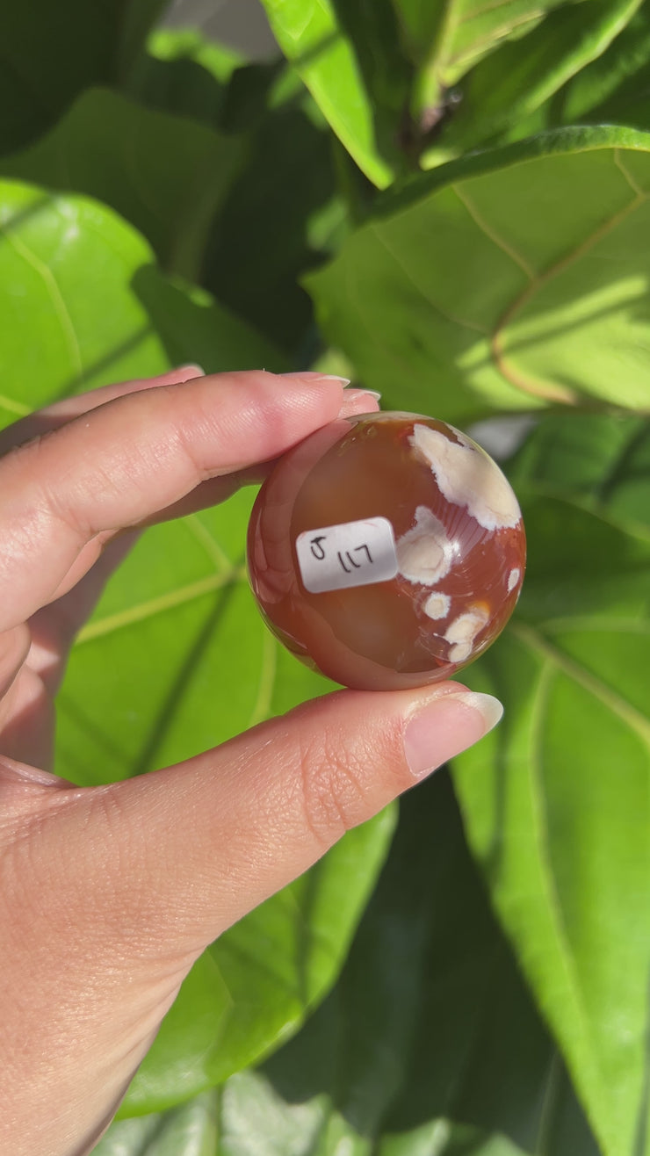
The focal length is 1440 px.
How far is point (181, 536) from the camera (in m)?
0.34
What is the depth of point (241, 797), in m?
0.25
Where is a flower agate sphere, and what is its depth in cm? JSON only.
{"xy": [386, 552], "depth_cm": 24.6}
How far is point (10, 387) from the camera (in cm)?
32.5
